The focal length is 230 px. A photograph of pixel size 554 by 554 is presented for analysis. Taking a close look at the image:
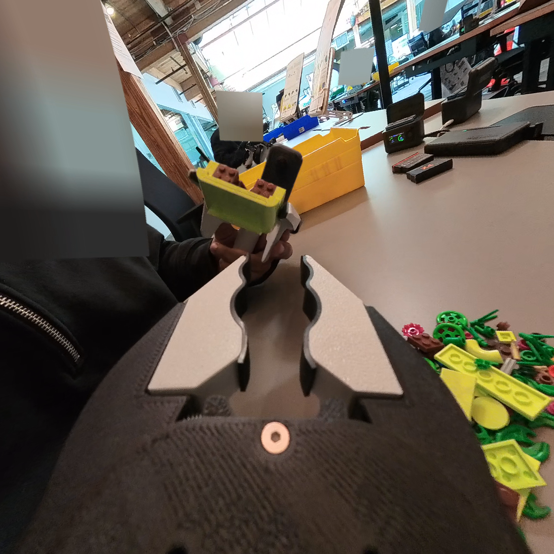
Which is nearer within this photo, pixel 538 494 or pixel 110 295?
pixel 538 494

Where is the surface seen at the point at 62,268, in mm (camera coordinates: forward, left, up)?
(222, 204, 8)

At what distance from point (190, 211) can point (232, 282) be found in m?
1.009

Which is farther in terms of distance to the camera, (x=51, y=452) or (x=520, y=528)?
(x=51, y=452)

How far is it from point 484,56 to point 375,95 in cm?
176.8

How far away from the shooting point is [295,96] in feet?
6.754

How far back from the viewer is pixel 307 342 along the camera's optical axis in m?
0.078

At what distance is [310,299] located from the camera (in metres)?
0.104

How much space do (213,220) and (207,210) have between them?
0.034 m

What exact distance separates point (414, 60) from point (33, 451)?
316.5cm

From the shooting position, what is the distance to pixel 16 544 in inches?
4.68

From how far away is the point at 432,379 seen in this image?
66 mm

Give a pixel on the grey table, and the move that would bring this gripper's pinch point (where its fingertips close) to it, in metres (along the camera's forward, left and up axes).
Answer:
(419, 239), offset (0.116, -0.166, 0.029)

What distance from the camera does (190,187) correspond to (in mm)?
1755

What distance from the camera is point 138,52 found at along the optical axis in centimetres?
435.9

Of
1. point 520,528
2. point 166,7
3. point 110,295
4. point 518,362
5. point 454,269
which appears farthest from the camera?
point 166,7

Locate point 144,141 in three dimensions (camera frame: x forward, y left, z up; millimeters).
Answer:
(1616, 918, 944)

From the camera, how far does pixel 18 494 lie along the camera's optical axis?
132 millimetres
